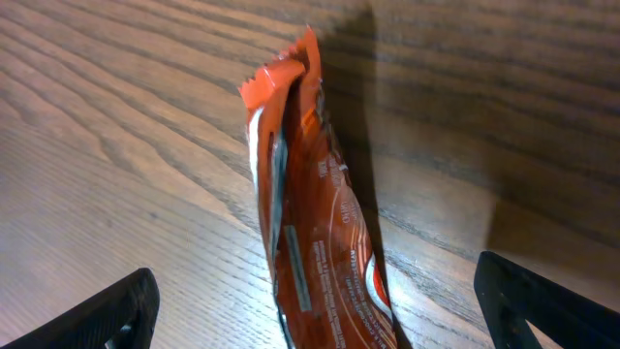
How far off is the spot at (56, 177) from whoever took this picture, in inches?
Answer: 7.9 in, roughly.
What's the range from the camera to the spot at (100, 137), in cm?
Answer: Maybe 17.7 cm.
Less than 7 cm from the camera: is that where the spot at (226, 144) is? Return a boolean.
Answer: False
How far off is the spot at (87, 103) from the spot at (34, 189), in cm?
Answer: Roughly 8.6 cm in a straight line.
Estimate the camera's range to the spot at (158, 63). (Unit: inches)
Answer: The depth is 6.0 in.
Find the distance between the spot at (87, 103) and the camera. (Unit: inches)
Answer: 7.0 in, roughly.
